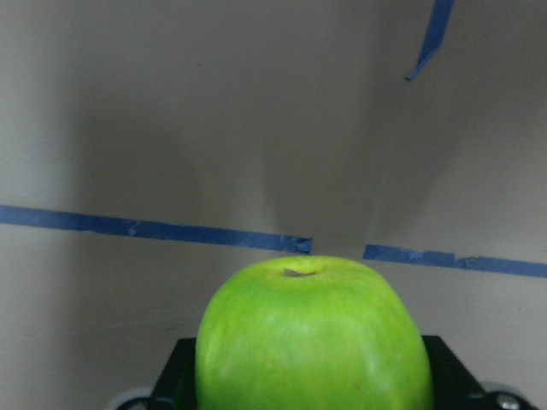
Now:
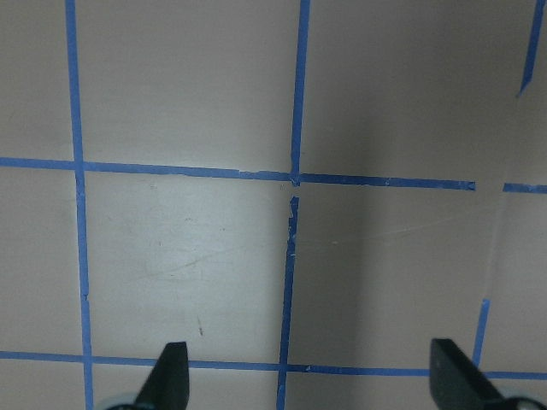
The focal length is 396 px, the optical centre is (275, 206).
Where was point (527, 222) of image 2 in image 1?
hidden
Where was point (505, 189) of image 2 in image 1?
[367, 254]
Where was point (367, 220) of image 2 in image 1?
[98, 297]
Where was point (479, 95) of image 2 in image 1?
[330, 68]
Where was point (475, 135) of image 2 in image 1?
[317, 150]
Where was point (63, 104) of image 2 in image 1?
out of view
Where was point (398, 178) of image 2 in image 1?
[159, 223]
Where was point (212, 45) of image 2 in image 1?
out of view
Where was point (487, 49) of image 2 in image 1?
out of view
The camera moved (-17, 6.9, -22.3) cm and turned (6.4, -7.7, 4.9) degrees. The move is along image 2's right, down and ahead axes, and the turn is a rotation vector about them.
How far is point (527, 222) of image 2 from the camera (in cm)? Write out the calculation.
Same point in image 1: hidden, so can't triangulate
Depth by eye ≈ 45.9 cm
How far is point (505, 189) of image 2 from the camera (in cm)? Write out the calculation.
Same point in image 1: (367, 254)
Lens distortion: small
Without the rotation = (367, 254) rotated by (-6.4, 7.7, -4.9) degrees = (434, 292)
Disparity in y = 292 − 189 = 103 px
Pixels from centre = 292 − 206 = 86 px
Depth = (focal length × move down − pixels from centre × move ahead) ÷ disparity = (396 × 6.9 − 86 × (-22.3)) ÷ 103 = (2732.4 − (-1917.8)) ÷ 103 = 4650.2 ÷ 103 = 45.1 cm
